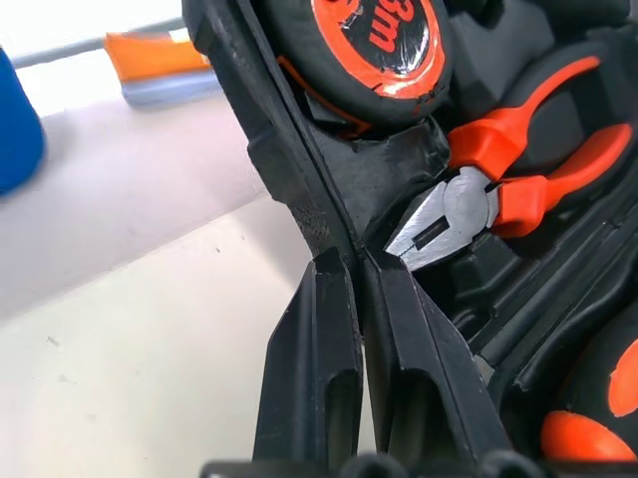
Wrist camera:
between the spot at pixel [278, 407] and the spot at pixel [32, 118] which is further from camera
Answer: spot at pixel [32, 118]
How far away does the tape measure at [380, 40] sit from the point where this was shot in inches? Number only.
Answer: 4.0
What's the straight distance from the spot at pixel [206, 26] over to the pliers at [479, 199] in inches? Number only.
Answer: 3.5
